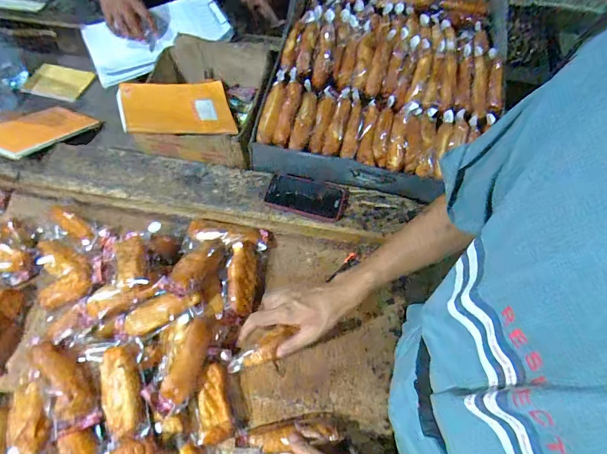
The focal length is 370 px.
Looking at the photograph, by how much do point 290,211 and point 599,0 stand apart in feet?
7.356

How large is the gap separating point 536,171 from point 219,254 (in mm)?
499

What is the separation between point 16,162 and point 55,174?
9.6 cm

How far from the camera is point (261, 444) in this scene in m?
0.507

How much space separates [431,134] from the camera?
697 mm

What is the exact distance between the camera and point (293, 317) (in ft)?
1.752

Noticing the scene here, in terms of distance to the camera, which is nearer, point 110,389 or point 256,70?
point 110,389

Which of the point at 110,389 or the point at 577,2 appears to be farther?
the point at 577,2

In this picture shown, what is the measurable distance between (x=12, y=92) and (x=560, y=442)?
1.271 metres

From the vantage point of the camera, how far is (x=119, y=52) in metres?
0.926

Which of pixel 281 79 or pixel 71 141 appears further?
pixel 71 141

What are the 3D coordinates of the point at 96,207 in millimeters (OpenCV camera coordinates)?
(-440, -41, 781)

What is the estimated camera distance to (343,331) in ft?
2.099

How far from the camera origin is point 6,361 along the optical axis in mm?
610

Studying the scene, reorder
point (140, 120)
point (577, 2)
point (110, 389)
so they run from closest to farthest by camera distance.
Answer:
point (110, 389) < point (140, 120) < point (577, 2)

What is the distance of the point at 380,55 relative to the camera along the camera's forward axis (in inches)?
29.41

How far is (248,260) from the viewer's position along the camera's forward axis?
26.49 inches

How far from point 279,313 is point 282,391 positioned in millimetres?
150

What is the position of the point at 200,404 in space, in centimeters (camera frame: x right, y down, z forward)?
(-15.7, 27.1, 56.0)

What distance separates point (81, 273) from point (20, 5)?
6.740ft

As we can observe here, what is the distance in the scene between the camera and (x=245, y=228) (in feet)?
2.383

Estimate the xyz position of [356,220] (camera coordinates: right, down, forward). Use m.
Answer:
(0.100, -0.012, 0.692)

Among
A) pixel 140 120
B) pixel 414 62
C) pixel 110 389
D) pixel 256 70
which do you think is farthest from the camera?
pixel 256 70
